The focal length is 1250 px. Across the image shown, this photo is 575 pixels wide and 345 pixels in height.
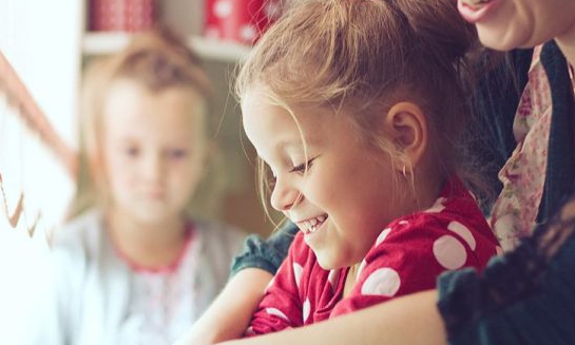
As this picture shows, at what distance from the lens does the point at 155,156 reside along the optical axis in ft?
8.66

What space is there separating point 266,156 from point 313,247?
0.08m

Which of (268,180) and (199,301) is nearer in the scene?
(268,180)

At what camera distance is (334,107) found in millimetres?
1022

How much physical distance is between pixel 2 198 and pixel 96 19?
1.61 meters

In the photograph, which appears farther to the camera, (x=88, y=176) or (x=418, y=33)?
(x=88, y=176)

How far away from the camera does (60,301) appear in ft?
8.55

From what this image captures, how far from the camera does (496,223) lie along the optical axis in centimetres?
102

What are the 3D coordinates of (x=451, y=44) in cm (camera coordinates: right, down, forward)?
(14, -11, 107)

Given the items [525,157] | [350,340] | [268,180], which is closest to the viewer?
[350,340]

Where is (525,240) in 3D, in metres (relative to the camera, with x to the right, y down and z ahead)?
(0.13, 0.04, 0.70)

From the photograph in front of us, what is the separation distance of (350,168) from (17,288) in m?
1.75

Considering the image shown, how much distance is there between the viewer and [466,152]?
1.09 metres

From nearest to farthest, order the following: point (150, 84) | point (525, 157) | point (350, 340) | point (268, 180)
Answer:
point (350, 340)
point (525, 157)
point (268, 180)
point (150, 84)

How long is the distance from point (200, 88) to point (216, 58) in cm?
14

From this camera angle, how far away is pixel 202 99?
266 cm

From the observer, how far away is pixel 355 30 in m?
1.05

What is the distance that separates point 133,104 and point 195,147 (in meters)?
0.16

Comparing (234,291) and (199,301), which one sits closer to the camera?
(234,291)

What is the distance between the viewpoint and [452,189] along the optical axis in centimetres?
103

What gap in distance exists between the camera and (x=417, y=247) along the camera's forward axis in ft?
2.90

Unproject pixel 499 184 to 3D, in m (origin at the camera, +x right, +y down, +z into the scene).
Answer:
(0.19, 0.01, 1.10)

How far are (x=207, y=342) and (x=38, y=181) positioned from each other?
2.30ft
